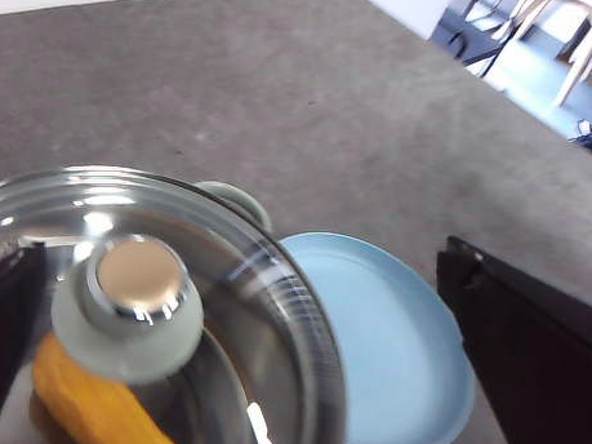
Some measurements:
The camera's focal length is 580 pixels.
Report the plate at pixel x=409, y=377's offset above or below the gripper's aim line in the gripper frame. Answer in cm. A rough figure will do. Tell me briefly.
Move 28 centimetres down.
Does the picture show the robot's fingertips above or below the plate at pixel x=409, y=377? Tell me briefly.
In the picture, the robot's fingertips are above the plate at pixel x=409, y=377.
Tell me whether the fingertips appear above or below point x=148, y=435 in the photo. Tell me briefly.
The fingertips appear above point x=148, y=435 in the photo.
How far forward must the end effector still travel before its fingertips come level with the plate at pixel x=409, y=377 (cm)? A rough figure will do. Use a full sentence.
In the pointing direction, the distance still to close between the jaws and the plate at pixel x=409, y=377 is 28 centimetres.
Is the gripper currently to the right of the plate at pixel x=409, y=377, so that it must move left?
no
